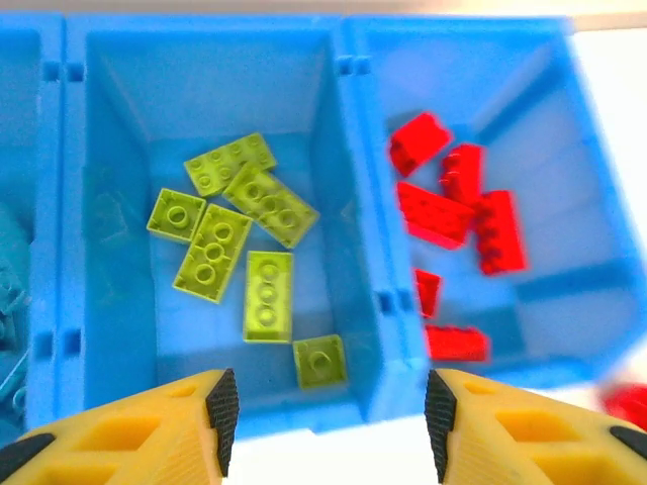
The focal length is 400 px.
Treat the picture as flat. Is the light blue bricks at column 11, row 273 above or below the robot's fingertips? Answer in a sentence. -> The light blue bricks at column 11, row 273 appears above the robot's fingertips in the picture.
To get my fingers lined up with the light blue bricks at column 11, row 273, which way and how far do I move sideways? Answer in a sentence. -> To line the gripper up with the light blue bricks at column 11, row 273, it needs to move 8.1 inches left.
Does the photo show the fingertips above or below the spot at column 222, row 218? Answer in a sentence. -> The fingertips appear below the spot at column 222, row 218 in the photo.
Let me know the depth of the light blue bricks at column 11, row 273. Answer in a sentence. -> The range from the camera to the light blue bricks at column 11, row 273 is 10.1 inches.
